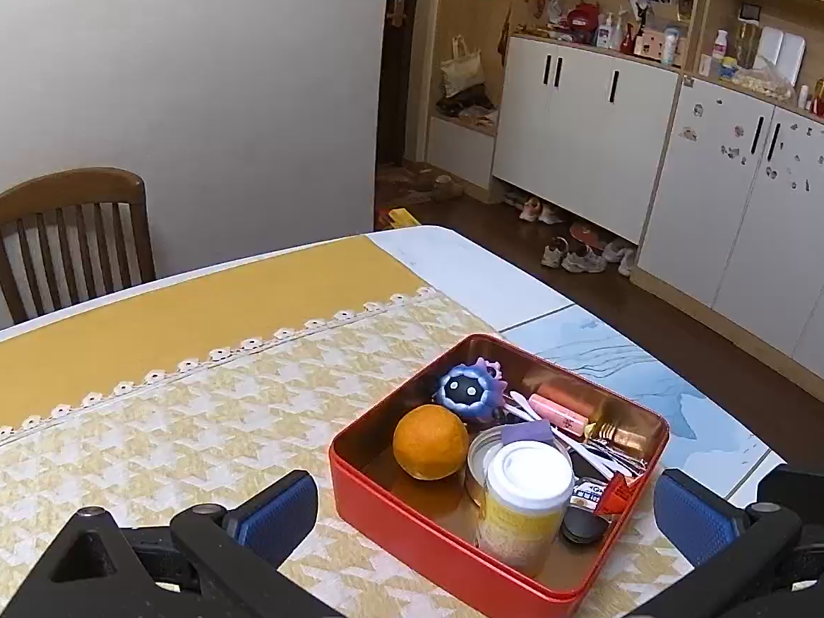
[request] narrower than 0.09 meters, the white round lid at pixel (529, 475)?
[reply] yes
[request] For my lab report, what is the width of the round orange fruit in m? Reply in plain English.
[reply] Approximately 0.053 meters.
